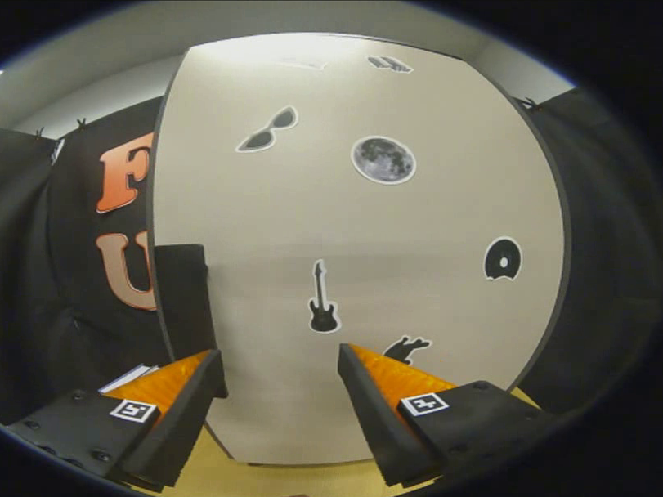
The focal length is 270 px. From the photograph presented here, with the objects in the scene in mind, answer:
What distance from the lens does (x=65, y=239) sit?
674 mm

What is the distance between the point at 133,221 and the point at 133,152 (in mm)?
308

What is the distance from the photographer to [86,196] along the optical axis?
0.70m

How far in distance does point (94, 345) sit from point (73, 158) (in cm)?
95.6

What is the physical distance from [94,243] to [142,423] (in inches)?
41.10

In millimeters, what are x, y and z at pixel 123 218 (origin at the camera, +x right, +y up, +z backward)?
(-705, 133, -717)

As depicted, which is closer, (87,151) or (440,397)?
(440,397)

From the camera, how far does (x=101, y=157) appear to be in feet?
2.33

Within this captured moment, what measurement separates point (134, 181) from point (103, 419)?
96.3cm

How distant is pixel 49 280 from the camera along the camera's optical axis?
0.61 meters

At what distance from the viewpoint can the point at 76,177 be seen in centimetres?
69.3

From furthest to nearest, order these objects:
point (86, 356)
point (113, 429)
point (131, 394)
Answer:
point (86, 356), point (131, 394), point (113, 429)

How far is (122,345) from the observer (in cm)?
70.1

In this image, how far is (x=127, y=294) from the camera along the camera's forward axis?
0.72m

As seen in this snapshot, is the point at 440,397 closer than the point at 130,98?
Yes

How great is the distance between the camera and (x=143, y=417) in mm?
55

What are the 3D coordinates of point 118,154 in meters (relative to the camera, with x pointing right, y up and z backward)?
(-0.775, 0.437, -0.713)

